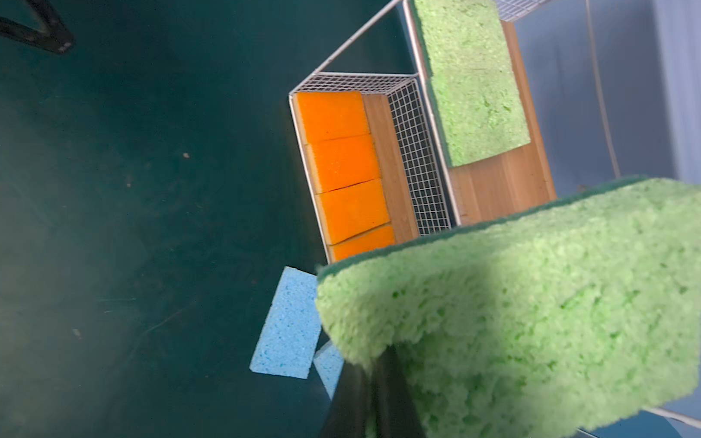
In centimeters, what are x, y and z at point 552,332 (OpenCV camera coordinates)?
(6.0, 3.1, 8.7)

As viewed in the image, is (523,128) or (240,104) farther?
(240,104)

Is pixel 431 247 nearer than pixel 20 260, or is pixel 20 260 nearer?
pixel 431 247

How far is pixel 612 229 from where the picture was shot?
7.7 cm

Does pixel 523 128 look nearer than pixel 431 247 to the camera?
No

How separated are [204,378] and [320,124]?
1.076 feet

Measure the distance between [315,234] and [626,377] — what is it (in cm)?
37.8

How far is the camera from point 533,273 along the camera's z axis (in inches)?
3.16

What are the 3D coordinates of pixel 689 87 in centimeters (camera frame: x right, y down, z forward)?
(40.4, -14.5, 31.4)

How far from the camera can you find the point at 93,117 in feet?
1.004

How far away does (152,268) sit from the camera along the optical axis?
33.3 centimetres

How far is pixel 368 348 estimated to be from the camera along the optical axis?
0.082m

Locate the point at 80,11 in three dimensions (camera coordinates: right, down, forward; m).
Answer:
(-0.284, -0.204, 0.300)

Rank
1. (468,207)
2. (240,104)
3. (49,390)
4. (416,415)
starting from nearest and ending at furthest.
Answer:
(416,415) < (468,207) < (49,390) < (240,104)

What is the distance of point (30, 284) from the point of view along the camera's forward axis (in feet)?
0.930

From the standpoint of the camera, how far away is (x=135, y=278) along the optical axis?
325 millimetres

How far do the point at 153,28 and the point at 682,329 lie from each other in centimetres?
48.1

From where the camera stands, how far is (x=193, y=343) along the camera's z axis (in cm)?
35.4

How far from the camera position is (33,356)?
0.286 meters

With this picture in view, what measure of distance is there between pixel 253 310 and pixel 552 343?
362 mm

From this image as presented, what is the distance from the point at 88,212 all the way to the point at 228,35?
25.8 centimetres

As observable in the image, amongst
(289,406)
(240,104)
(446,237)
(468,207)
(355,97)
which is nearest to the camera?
(446,237)

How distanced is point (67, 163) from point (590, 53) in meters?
0.637
